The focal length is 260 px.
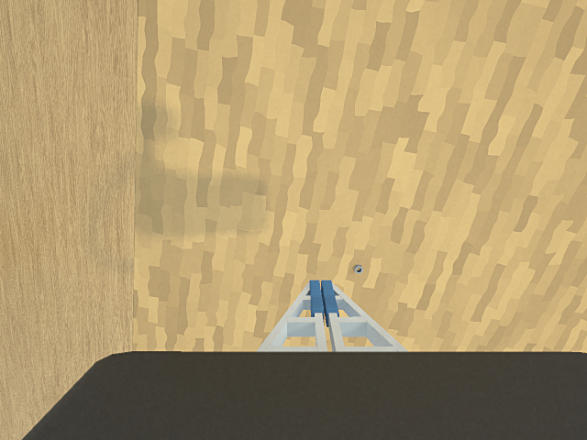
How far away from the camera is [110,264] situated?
4.140 ft

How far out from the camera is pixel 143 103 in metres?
0.265

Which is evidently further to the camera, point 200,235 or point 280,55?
point 200,235

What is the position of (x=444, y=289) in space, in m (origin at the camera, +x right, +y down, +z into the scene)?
(0.192, 0.088, 0.328)

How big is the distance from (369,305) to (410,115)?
231mm

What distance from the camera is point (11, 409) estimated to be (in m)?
1.534

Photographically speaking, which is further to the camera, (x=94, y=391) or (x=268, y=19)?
(x=268, y=19)

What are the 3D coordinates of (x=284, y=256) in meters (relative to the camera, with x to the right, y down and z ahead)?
(-0.011, 0.044, 0.315)

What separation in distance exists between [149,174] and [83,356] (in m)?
1.709

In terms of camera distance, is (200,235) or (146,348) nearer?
(200,235)

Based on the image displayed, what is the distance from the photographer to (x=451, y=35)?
0.248m

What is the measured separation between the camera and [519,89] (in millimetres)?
262

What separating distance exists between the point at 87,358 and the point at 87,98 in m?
1.353

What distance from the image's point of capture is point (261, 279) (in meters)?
0.324

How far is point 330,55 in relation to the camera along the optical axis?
0.831 feet

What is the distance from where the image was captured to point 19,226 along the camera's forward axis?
1206 mm

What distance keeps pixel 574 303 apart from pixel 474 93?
0.306m

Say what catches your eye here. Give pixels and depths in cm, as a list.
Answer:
- nut [358, 271]: 31.7 cm
